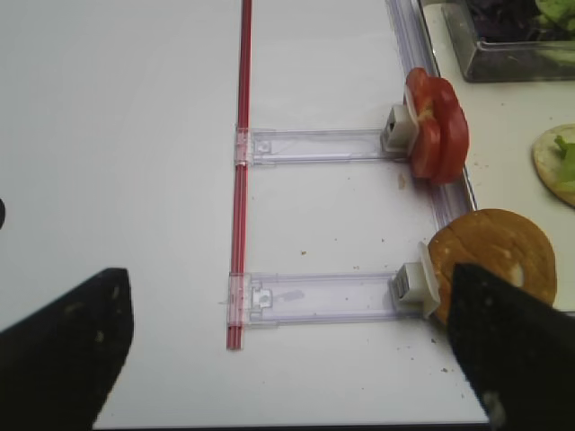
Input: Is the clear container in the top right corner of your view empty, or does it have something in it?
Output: It has something in it
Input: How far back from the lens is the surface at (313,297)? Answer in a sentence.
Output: I'd say 33 centimetres.
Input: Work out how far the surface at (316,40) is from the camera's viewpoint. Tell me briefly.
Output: 47 centimetres from the camera.
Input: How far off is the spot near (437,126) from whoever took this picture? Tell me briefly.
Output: Approximately 33 centimetres.
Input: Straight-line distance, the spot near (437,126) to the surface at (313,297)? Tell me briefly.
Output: Roughly 16 centimetres in a straight line.
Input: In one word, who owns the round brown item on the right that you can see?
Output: Unknown
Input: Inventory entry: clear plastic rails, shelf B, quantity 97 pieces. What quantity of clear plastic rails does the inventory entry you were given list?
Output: The entry lists 97 pieces.
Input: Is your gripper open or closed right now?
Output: Open
